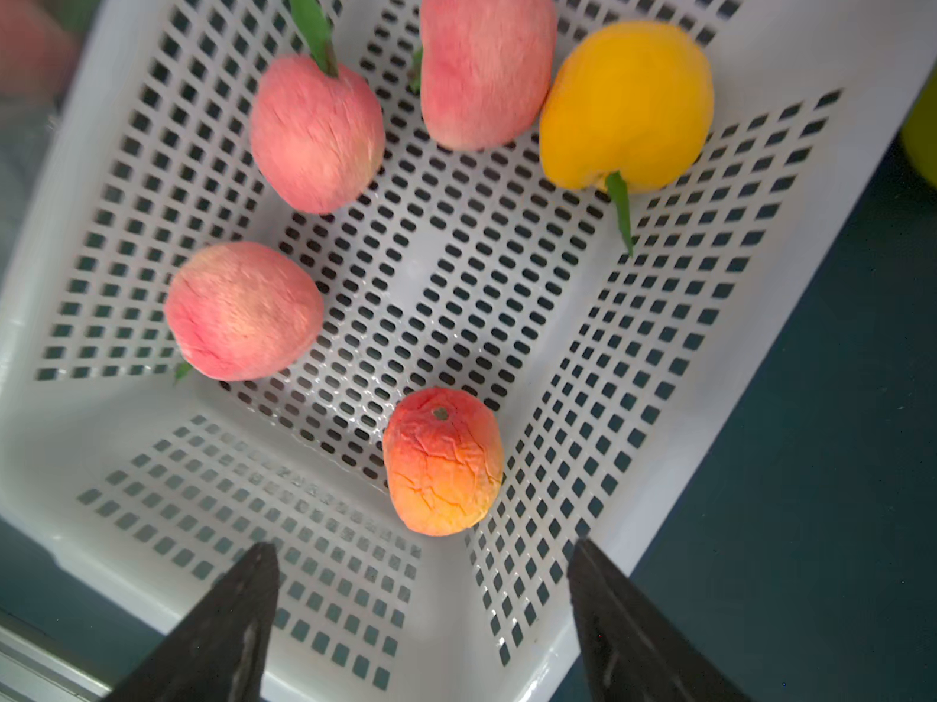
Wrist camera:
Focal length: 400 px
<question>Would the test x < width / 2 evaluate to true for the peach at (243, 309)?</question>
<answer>Yes.</answer>
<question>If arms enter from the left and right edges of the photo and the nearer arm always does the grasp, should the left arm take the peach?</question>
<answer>Yes.</answer>
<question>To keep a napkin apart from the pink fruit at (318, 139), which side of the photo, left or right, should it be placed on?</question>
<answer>Right.</answer>
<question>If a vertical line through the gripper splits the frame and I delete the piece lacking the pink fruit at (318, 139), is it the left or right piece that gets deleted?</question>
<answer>Right.</answer>
